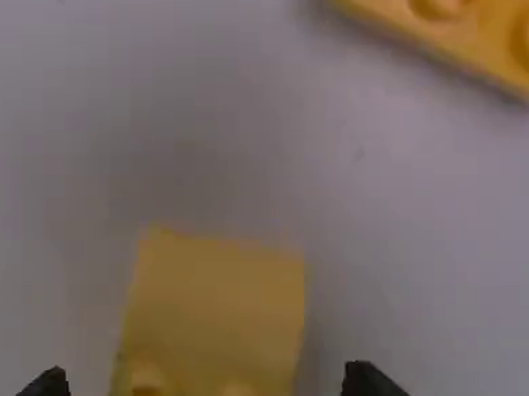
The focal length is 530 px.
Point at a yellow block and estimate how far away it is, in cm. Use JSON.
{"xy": [208, 326], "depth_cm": 8.9}
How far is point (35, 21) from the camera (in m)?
0.099
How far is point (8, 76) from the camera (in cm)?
10.1
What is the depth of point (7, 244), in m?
0.109
